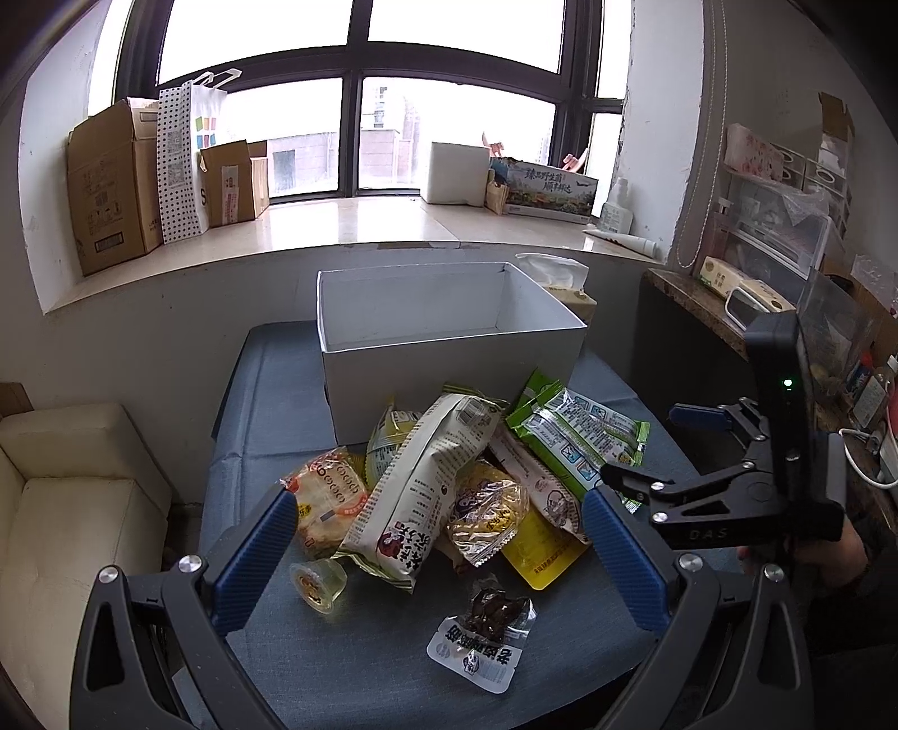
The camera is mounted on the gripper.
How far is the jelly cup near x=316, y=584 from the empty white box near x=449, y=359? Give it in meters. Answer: The distance is about 0.230 meters.
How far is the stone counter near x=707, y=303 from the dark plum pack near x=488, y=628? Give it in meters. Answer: The distance is about 0.737 meters.
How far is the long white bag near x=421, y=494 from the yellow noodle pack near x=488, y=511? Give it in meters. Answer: The distance is about 0.062 meters.
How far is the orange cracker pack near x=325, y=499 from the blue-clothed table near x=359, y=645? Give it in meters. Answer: The distance is about 0.126 meters.
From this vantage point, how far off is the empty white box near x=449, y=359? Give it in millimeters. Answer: Roughly 330 millimeters from the viewpoint.
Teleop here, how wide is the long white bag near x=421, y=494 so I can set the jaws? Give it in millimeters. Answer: 57 millimeters wide.
